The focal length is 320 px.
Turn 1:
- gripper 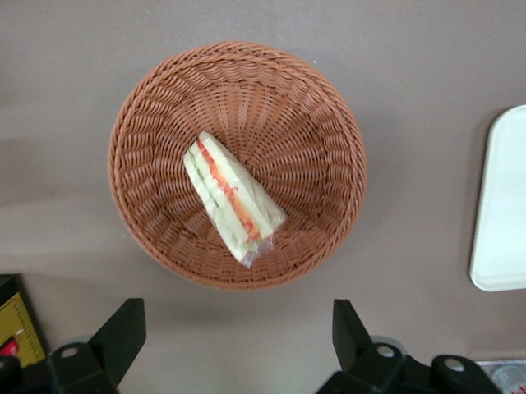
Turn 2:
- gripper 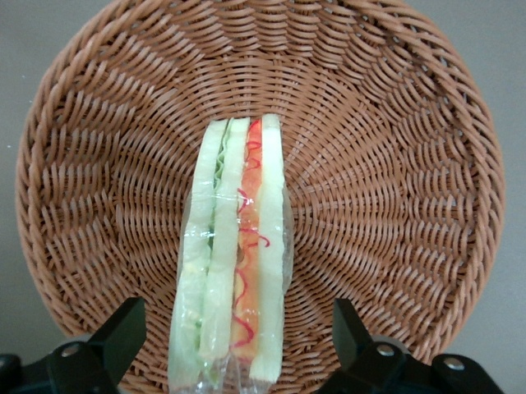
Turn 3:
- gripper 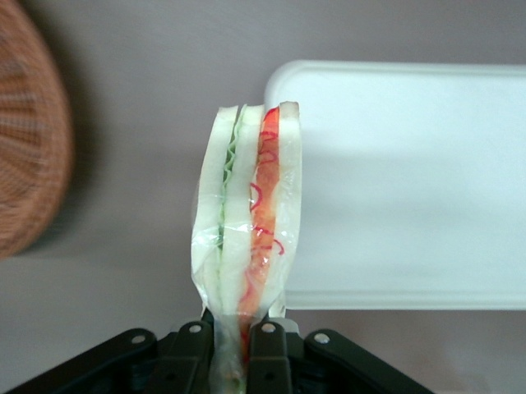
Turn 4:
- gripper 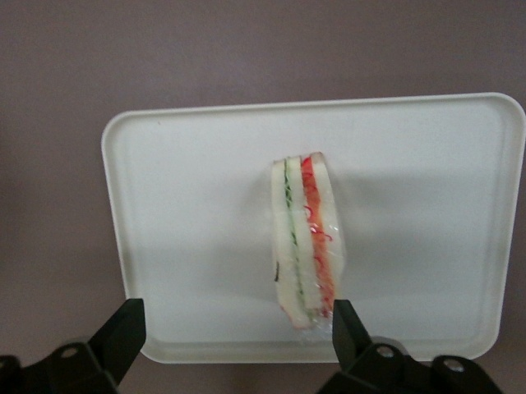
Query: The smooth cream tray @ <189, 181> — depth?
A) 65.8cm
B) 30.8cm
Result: B
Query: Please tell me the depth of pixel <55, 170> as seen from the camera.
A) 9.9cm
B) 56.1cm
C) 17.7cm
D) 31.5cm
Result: D
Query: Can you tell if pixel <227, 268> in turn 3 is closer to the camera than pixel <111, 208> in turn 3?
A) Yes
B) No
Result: A
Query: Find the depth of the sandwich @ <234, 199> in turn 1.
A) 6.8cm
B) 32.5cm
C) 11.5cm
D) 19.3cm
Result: B
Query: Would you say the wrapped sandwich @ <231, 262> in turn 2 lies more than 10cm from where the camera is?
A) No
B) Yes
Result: B
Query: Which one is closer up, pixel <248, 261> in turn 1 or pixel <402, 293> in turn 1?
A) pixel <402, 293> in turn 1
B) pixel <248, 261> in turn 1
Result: B
